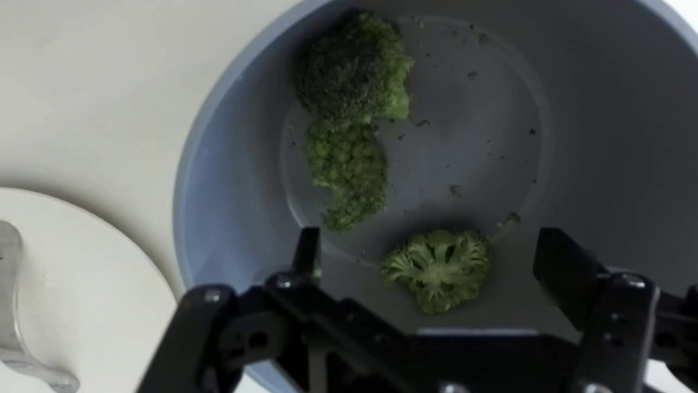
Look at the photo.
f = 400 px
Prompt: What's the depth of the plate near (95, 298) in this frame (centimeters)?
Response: 28.8cm

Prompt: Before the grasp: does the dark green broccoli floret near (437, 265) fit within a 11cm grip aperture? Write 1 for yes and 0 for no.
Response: 1

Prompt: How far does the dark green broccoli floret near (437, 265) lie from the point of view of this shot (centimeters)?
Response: 24.4cm

